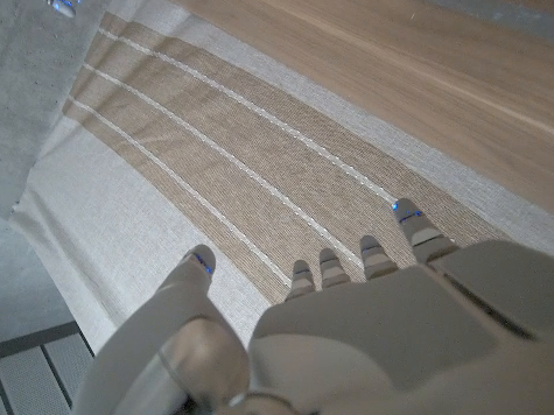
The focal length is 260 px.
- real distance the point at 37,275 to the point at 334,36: 137cm
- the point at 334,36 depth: 33cm
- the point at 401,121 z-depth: 41cm
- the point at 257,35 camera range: 48cm
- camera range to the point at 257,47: 53cm
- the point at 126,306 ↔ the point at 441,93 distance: 70cm
